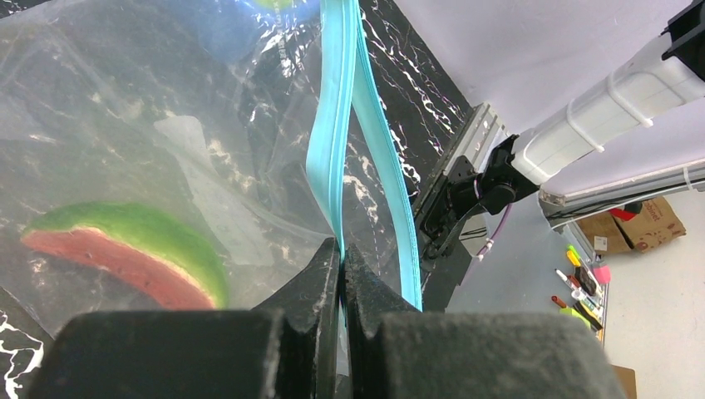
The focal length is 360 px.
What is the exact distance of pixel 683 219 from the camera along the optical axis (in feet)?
8.397

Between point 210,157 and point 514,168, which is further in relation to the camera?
point 514,168

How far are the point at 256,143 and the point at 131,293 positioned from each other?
200 mm

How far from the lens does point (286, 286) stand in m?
0.094

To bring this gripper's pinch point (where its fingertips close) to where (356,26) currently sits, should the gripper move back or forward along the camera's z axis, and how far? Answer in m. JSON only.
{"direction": "back", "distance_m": 0.027}

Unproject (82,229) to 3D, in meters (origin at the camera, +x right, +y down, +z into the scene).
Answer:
(-0.220, 0.022, 0.296)

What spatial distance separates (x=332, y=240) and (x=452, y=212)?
474mm

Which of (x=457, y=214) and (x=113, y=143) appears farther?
(x=457, y=214)

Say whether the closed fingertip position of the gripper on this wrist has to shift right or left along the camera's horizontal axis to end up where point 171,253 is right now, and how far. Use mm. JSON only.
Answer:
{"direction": "left", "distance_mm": 160}

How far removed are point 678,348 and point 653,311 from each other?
0.275 metres

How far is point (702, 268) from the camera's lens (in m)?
2.265

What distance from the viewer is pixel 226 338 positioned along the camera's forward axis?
0.033m

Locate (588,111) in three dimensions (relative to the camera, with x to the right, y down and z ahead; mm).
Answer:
(263, -99, 386)

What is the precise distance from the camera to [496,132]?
767 mm

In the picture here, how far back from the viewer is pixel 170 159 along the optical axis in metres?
0.355

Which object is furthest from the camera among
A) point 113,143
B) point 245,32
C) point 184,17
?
point 245,32

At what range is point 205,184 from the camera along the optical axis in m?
0.369

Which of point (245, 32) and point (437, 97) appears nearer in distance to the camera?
point (245, 32)

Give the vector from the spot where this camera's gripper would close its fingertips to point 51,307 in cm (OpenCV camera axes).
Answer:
(-22.3, 6.2, 12.3)

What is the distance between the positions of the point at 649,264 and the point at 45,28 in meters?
3.290

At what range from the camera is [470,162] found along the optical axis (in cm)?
67.7

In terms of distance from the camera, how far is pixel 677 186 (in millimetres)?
654

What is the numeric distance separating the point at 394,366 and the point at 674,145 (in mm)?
866

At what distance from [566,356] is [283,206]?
0.394m

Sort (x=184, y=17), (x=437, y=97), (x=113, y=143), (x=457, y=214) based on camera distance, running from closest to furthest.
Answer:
(x=113, y=143) < (x=184, y=17) < (x=457, y=214) < (x=437, y=97)

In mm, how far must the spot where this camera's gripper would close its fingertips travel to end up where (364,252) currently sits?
324

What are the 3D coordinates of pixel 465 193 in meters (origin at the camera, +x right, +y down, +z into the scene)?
(0.186, -0.015, 0.558)
